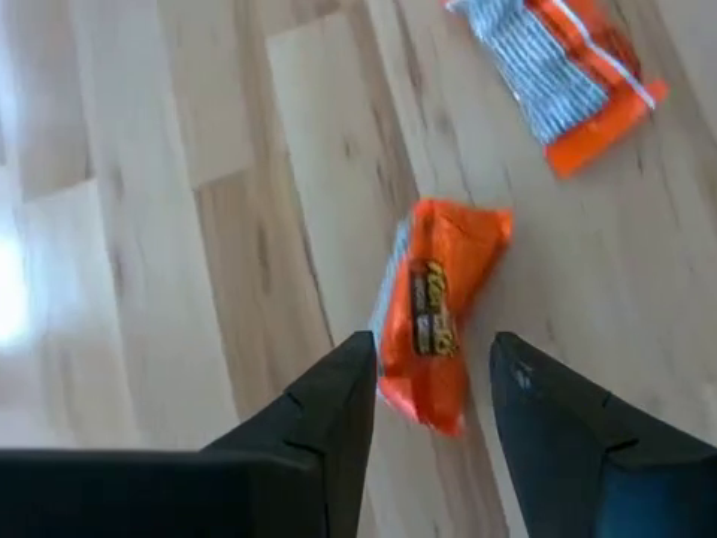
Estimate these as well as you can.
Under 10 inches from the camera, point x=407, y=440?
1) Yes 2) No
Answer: 1)
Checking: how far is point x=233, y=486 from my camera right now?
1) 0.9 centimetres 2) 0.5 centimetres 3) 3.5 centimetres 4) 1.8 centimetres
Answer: 3)
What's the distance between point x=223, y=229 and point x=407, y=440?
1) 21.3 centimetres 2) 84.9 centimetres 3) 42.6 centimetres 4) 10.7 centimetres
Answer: 4)
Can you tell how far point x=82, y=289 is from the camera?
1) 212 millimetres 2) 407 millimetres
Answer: 1)
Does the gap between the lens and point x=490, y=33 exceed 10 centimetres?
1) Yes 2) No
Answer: 1)
